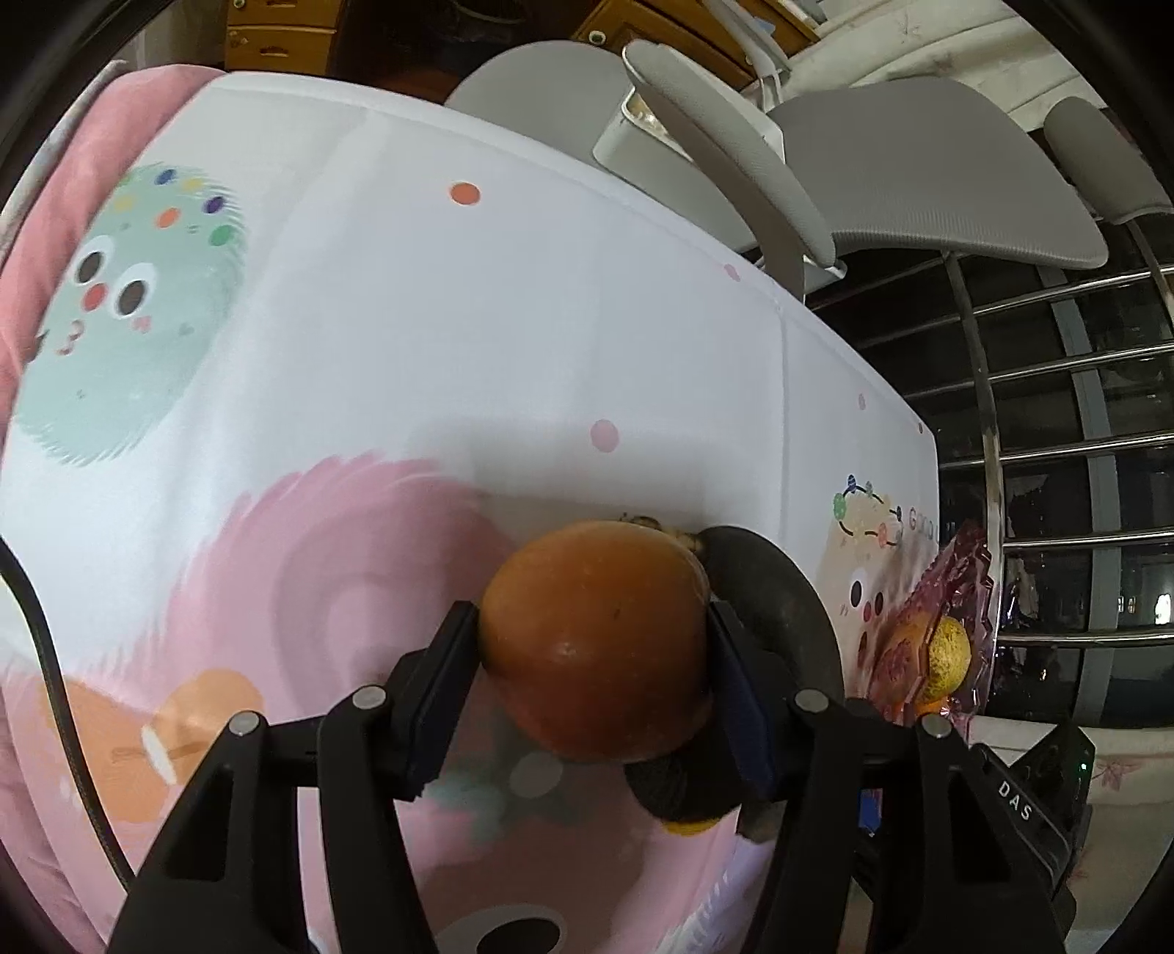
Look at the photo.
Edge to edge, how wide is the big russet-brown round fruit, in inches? 2.0
